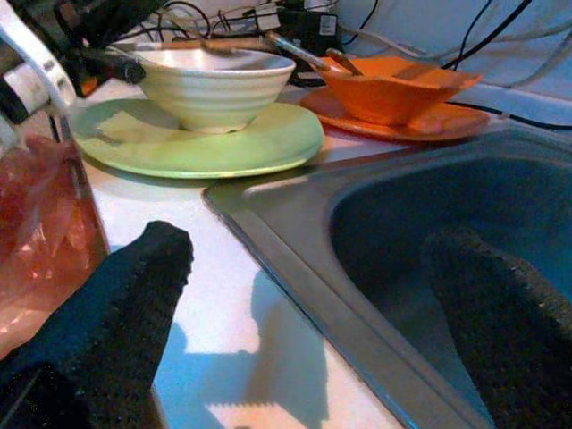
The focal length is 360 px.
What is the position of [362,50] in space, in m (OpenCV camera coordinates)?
(0.153, -0.318, 0.704)

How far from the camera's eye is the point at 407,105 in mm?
387

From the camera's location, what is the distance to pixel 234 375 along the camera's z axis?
135mm

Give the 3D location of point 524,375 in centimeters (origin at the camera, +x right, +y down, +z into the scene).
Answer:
(4.5, 3.0, 6.6)

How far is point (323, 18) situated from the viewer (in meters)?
0.70

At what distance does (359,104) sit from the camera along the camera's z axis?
0.40 metres

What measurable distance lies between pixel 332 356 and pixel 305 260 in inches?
2.47

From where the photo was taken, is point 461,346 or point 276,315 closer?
point 461,346

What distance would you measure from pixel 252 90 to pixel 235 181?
0.09m

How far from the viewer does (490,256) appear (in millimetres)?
77

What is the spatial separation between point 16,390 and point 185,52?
396 millimetres

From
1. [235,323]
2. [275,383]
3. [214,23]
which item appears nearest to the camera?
[275,383]

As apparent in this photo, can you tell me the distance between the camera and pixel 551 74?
1.477ft

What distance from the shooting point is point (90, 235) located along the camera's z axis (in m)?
0.47

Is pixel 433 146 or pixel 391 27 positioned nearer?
pixel 433 146

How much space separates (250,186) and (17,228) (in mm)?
361

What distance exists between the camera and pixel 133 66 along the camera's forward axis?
0.23 m

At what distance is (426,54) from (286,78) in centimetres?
36.7

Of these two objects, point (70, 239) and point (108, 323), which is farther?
point (70, 239)

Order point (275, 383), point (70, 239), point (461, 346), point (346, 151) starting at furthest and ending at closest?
point (70, 239)
point (346, 151)
point (275, 383)
point (461, 346)

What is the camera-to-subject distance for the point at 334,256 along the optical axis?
0.689 ft

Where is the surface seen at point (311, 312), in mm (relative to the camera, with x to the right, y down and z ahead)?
(12, 46, 163)
